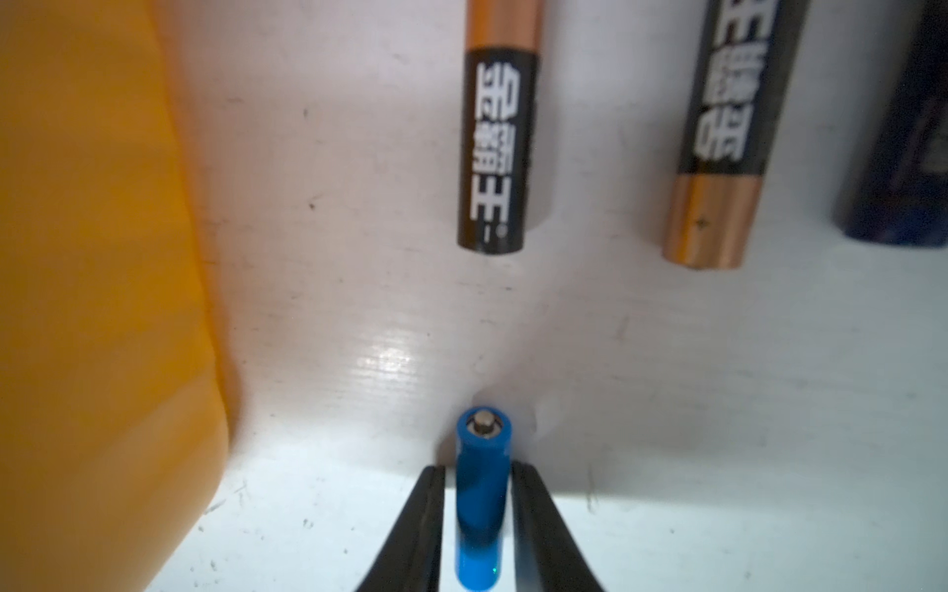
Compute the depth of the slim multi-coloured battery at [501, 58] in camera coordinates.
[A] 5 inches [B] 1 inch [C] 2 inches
[C] 2 inches
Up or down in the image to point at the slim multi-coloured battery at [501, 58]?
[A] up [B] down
[A] up
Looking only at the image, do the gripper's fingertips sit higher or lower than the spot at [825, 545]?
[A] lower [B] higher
[B] higher
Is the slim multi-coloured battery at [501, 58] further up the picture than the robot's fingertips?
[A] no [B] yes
[B] yes
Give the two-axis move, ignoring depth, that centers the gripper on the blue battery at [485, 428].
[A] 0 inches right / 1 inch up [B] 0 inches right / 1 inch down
[A] 0 inches right / 1 inch up
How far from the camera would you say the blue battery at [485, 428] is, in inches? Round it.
3 inches
